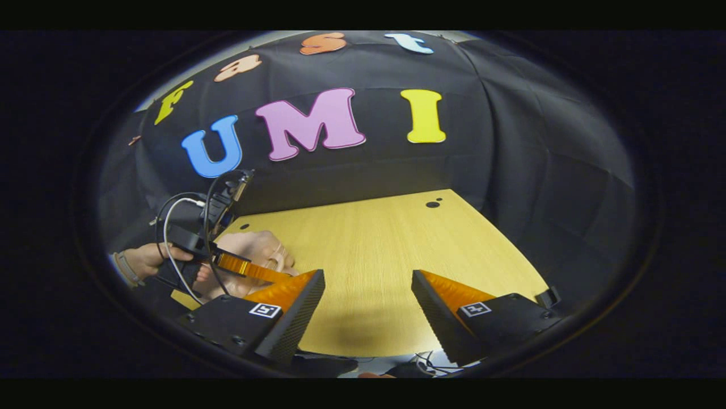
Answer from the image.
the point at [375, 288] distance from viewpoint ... 344 millimeters.
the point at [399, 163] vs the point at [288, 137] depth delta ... 107 millimeters.
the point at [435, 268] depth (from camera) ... 357 millimeters.
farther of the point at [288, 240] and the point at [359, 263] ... The point at [288, 240].
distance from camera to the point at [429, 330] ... 219 millimeters.
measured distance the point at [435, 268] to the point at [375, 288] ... 147 millimeters.
